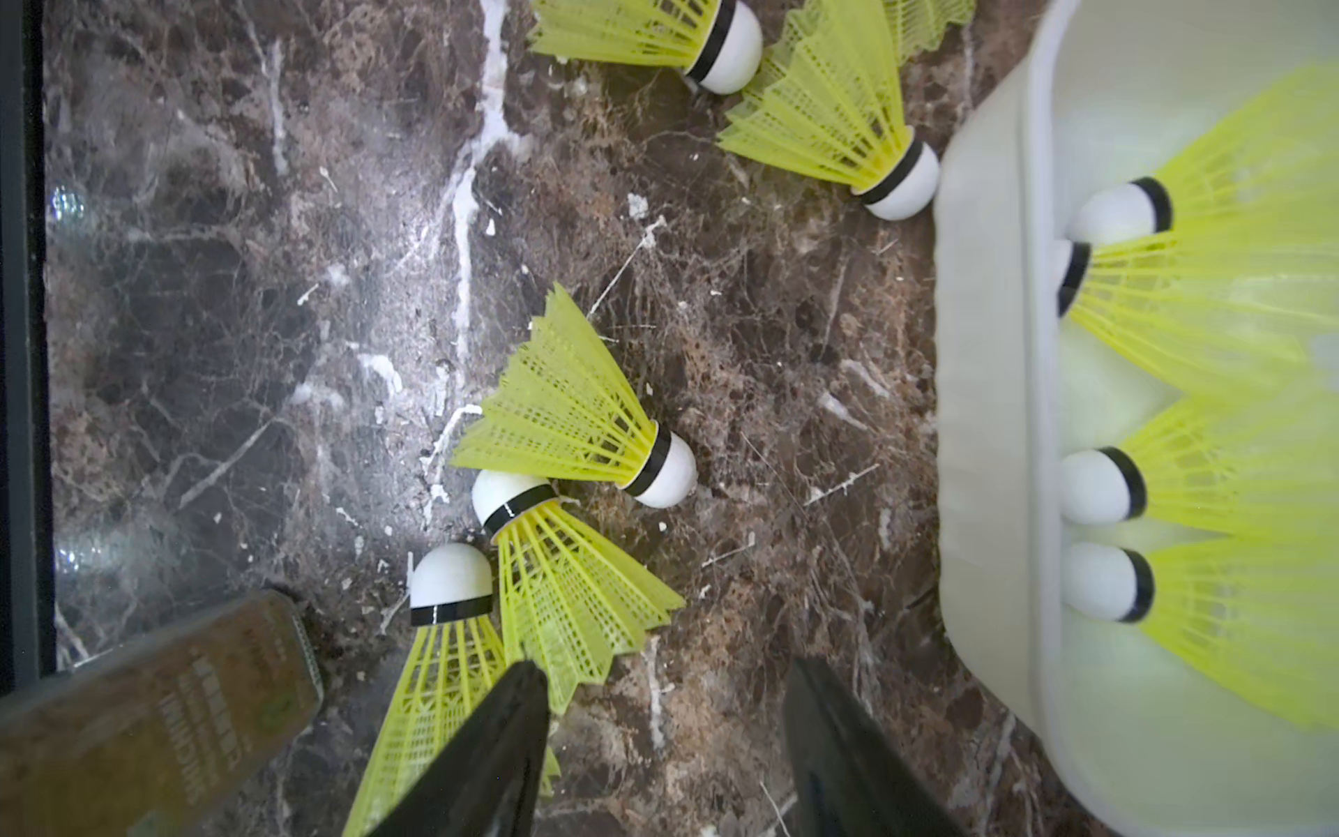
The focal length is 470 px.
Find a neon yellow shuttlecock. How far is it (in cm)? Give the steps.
Location: (583, 600)
Edges: (476, 514), (616, 654)
Apparent size = sqrt((616 - 476)^2 + (654 - 514)^2) = 198 px
Actual size ≈ 6.5 cm
Depth = focal length * actual size / apparent size = 470 * 6.5 / 198 = 15.4 cm
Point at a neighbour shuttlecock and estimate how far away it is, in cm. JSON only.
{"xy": [1183, 591], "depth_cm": 16.9}
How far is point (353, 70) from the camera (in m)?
0.179
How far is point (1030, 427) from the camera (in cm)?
13.3
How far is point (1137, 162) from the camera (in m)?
0.198
